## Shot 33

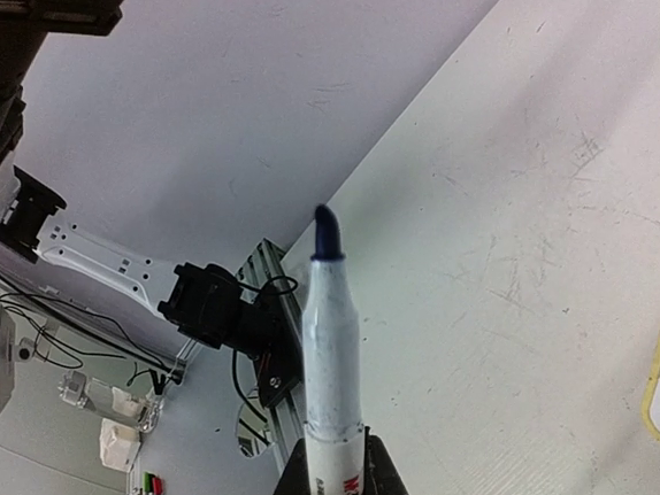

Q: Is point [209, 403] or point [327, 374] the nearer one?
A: Point [327, 374]
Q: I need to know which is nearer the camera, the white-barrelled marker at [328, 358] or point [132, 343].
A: The white-barrelled marker at [328, 358]
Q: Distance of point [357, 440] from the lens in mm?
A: Roughly 64 mm
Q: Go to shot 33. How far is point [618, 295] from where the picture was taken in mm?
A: Roughly 226 mm
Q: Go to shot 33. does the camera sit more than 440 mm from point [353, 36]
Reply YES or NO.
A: YES
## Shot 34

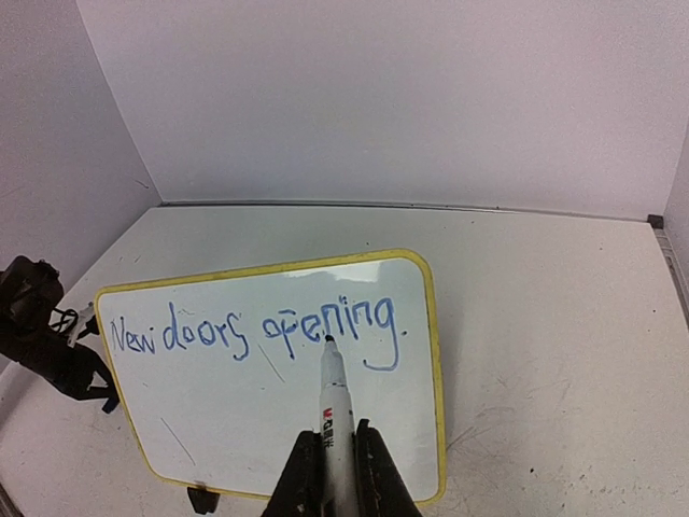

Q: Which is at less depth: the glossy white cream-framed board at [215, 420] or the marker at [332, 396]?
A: The marker
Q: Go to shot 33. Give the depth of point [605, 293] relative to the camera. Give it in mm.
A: Roughly 234 mm
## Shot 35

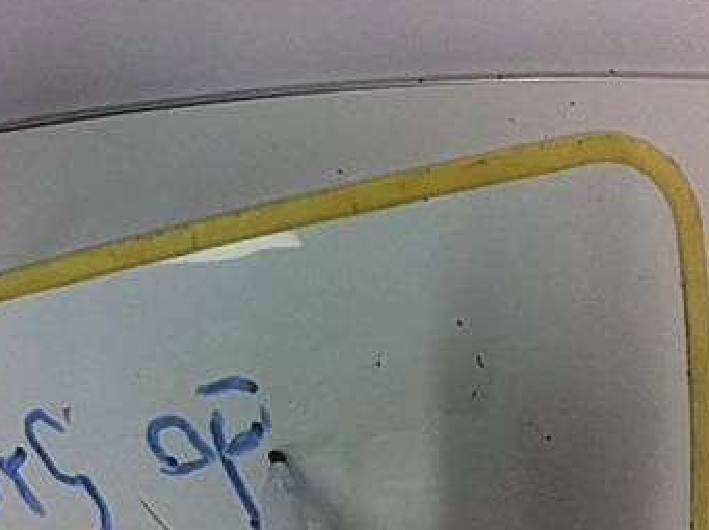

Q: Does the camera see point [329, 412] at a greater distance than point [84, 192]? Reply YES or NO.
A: NO
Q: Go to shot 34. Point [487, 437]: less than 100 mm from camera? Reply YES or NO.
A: NO
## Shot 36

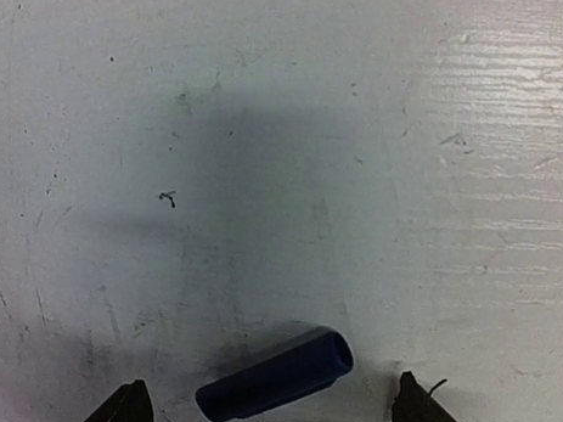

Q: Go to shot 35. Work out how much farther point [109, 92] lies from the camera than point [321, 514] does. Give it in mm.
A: Roughly 496 mm
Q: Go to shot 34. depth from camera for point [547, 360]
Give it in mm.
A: Roughly 352 mm
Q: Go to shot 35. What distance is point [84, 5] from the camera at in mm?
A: Roughly 575 mm
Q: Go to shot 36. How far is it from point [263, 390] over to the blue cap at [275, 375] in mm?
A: Roughly 6 mm
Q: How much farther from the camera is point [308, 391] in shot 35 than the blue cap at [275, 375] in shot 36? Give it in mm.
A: 45 mm
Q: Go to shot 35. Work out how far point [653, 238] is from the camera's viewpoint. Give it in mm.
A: Roughly 135 mm
